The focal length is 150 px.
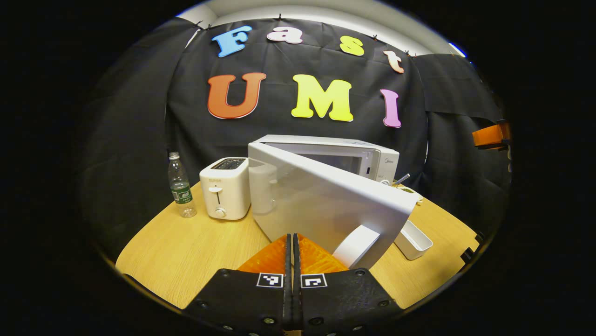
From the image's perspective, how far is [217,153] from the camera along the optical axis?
65.8cm

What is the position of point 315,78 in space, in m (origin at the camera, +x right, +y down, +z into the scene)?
(0.104, -0.573, 0.668)

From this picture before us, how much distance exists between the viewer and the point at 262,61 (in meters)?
0.584

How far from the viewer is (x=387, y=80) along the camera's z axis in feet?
2.278

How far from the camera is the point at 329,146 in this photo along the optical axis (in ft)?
1.146

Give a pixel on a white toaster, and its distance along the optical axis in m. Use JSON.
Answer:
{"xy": [225, 194], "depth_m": 0.347}

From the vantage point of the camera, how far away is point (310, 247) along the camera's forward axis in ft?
0.366

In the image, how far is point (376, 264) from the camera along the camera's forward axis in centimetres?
22.4

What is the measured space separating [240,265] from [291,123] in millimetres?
689

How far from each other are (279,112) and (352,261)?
0.730m

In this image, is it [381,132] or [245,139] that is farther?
[381,132]

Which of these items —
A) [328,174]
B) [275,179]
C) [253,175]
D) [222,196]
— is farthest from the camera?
[222,196]

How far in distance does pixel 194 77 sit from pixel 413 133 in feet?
4.709

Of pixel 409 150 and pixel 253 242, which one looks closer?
pixel 253 242

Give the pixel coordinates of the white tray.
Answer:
(412,238)

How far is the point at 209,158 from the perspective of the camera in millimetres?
655

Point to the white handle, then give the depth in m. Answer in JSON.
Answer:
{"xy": [356, 240], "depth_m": 0.101}

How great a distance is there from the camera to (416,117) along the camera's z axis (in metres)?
0.764

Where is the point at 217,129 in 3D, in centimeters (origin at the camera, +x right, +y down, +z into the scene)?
(-39.1, -22.9, 62.9)

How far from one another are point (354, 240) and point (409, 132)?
1066mm

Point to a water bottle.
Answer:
[180,186]
